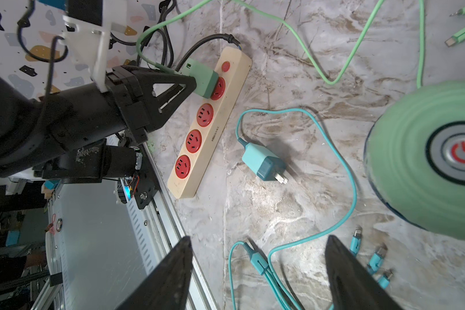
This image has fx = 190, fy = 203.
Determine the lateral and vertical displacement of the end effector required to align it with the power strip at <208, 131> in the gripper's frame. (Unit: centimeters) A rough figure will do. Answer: Move 8 centimeters left and 4 centimeters down.
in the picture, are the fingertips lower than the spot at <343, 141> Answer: Yes.
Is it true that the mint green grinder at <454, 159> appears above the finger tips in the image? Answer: Yes.
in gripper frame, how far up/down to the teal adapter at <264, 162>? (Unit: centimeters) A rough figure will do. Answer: It's 4 centimeters down in the gripper's frame.
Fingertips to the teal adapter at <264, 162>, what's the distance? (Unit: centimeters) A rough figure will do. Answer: 14 centimeters, roughly.
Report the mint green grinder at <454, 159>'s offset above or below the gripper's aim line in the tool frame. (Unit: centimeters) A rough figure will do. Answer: It's 4 centimeters up in the gripper's frame.
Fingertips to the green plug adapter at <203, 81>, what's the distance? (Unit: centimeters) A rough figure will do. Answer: 25 centimeters, roughly.
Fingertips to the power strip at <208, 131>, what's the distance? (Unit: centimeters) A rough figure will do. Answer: 24 centimeters, roughly.
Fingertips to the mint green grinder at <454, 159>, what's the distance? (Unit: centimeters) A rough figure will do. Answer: 10 centimeters, roughly.
